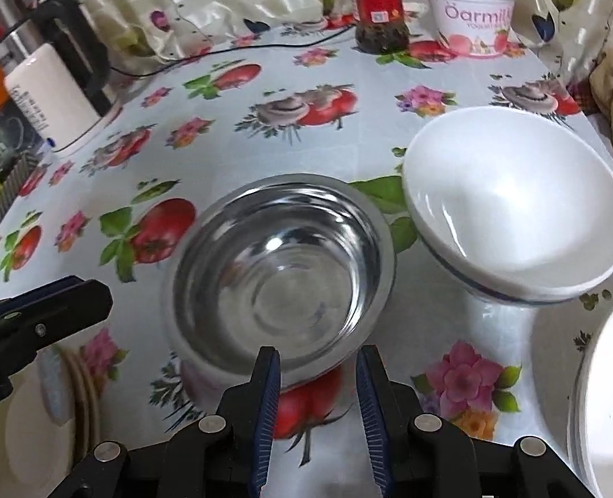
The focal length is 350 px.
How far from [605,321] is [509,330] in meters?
0.07

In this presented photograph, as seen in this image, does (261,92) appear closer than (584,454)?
No

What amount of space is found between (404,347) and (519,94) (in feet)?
0.88

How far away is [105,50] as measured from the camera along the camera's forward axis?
14.34 inches

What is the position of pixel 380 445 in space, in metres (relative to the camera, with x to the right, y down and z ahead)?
(0.017, 0.046, 0.072)

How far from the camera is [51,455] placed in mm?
168

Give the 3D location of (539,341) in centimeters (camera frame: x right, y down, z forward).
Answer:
(12.4, 4.8, 15.2)

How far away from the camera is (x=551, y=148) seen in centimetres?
14.4

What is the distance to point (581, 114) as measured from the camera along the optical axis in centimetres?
22.6

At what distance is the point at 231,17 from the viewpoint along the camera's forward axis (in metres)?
0.46

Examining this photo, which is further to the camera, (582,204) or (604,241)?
(582,204)

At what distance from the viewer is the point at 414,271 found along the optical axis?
0.20 m

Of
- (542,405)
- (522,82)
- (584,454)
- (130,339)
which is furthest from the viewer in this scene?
(522,82)

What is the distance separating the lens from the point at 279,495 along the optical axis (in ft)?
0.47

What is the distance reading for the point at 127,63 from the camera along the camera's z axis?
19.52 inches

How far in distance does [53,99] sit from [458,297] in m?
0.55

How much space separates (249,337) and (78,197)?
308 millimetres

